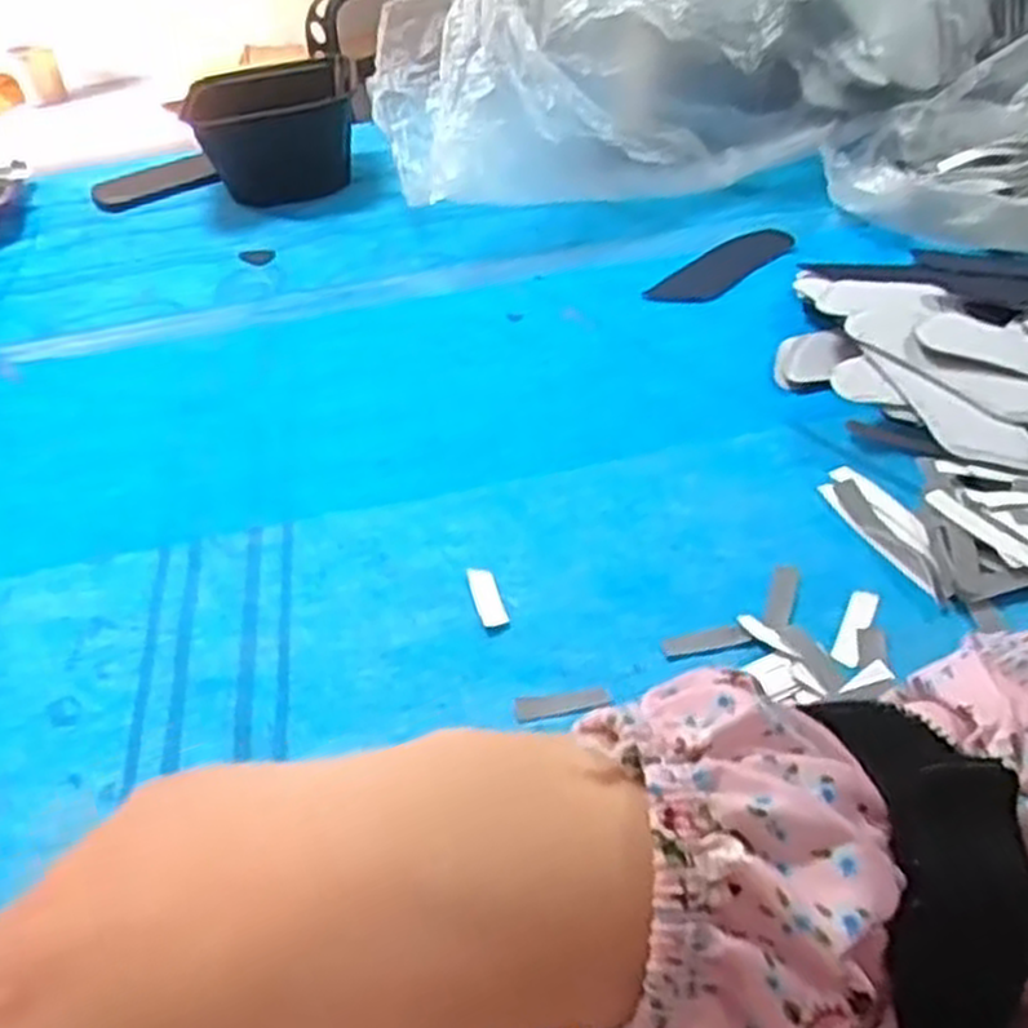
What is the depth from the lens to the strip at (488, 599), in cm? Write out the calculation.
Edges: (476, 569), (497, 630)
Actual size parallel to the image plane ≈ 3.5 cm
Size in pixels = √((497 − 476)² + (630 − 569)²) = 65 px
Focal length ≈ 1020 px
Distance from the camera = focal length × actual size / size in pixels = 1020 × 3.5 / 65 = 54.9 cm
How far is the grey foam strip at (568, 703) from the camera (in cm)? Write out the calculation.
Edges: (514, 712), (611, 699)
Actual size parallel to the image plane ≈ 4.8 cm
Size in pixels = √((611 − 514)² + (712 − 699)²) = 98 px
Distance from the camera = focal length × actual size / size in pixels = 1020 × 4.8 / 98 = 50.0 cm
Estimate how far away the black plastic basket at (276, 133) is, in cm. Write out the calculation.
Edges: (180, 117), (352, 117)
Actual size parallel to the image plane ≈ 16.6 cm
Size in pixels = 352 − 180 = 172 px
Distance from the camera = focal length × actual size / size in pixels = 1020 × 16.6 / 172 = 98.4 cm
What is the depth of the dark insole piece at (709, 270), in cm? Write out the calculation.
Edges: (665, 303), (782, 230)
Actual size parallel to the image plane ≈ 10.6 cm
Size in pixels = √((782 − 665)² + (303 − 230)²) = 138 px
Distance from the camera = focal length × actual size / size in pixels = 1020 × 10.6 / 138 = 78.3 cm
